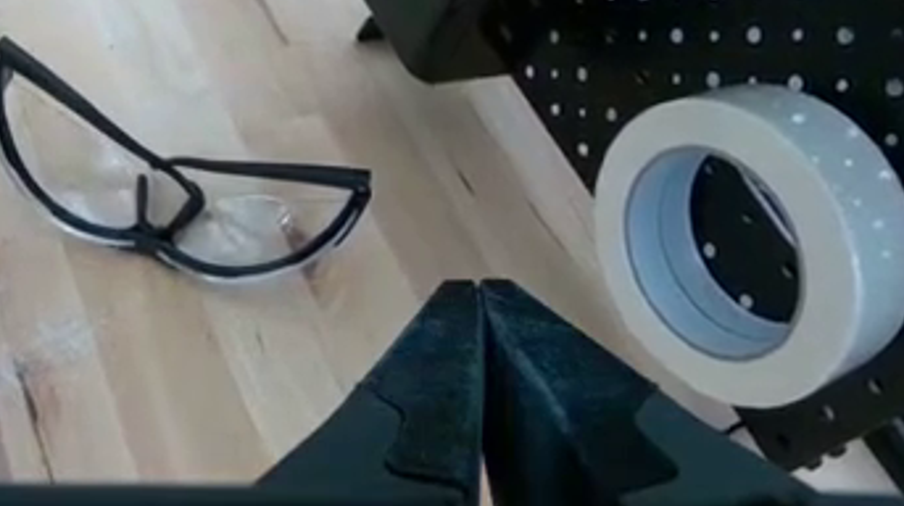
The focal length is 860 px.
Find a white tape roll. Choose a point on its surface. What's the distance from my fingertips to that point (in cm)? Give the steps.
Where the fingertips would meet: at (482, 306), depth ≈ 10.9 cm
White tape roll: at (757, 365), depth ≈ 30.1 cm
Forward = object depth − fingertip depth = 30.1 − 10.9 = 19.2 cm
Right of the fingertips ≈ 11.6 cm
Down from the fingertips ≈ 5.4 cm
Straight-line distance = √(forward² + right² + down²) = √(19.2² + 11.6² + 5.4²) = 23.1 cm
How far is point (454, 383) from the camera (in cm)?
7.4
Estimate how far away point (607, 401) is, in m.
0.07
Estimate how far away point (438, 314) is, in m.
0.09
